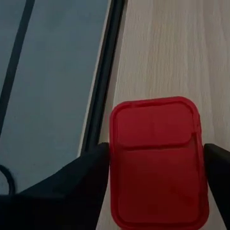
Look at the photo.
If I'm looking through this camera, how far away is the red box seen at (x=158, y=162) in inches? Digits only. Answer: 4.0
